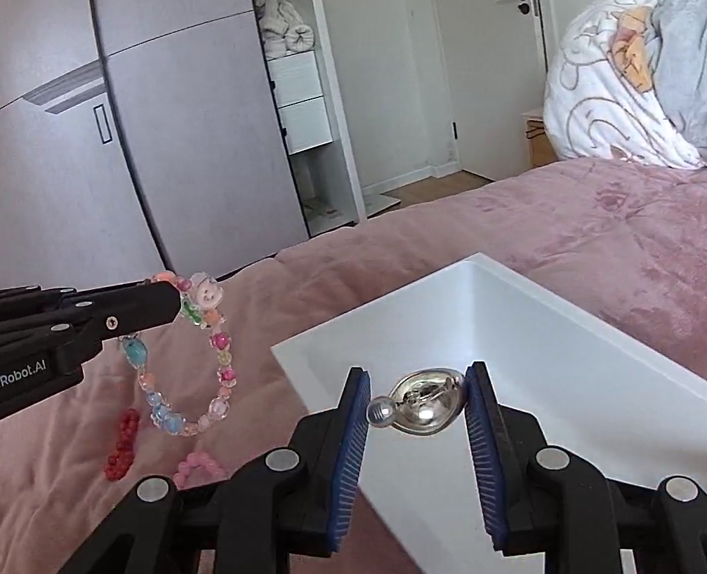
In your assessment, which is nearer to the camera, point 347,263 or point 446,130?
point 347,263

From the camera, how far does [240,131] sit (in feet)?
4.977

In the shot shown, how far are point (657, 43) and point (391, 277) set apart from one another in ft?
2.176

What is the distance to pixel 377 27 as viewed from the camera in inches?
80.99

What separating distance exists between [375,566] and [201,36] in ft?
5.337

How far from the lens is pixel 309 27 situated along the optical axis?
146.8cm

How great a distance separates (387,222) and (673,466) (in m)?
0.454

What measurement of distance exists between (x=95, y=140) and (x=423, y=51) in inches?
71.15

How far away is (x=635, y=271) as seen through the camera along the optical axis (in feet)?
1.385

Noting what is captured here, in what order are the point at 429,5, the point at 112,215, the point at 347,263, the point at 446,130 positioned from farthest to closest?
the point at 446,130 > the point at 429,5 > the point at 112,215 > the point at 347,263

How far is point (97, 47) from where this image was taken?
1149mm

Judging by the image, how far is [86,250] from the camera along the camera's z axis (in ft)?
4.600

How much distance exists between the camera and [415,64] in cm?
223.5

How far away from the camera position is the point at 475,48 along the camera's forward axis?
190.4 cm

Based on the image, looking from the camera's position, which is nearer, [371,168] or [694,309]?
[694,309]

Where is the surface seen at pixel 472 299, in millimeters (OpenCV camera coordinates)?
(99, 11, 353)

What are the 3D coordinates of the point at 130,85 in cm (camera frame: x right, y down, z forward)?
(-82.5, -69.1, 127.7)

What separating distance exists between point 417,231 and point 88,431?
46.4 cm

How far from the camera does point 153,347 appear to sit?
473 millimetres

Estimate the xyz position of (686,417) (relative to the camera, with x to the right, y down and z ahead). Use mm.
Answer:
(187, 80, 185)

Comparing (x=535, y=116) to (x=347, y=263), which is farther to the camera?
(x=535, y=116)

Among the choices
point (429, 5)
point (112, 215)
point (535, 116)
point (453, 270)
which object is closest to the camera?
point (453, 270)

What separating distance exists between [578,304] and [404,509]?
323 mm
